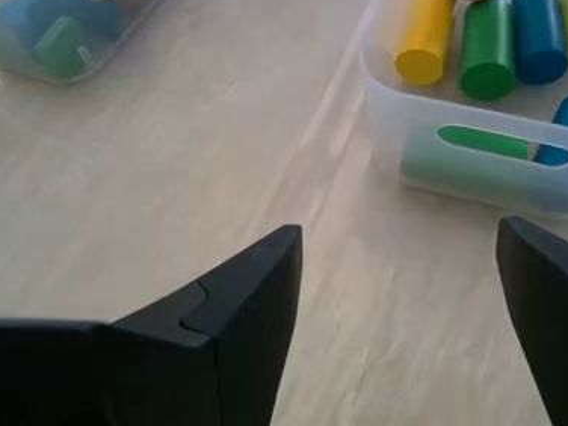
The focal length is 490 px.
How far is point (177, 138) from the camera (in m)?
0.29
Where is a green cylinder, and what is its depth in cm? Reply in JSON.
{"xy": [487, 79], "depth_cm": 27.9}
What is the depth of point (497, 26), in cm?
28.8
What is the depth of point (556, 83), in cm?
30.4
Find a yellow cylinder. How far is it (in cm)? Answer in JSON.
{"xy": [419, 61], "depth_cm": 28.8}
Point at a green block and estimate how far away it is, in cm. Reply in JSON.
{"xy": [59, 43], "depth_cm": 29.8}
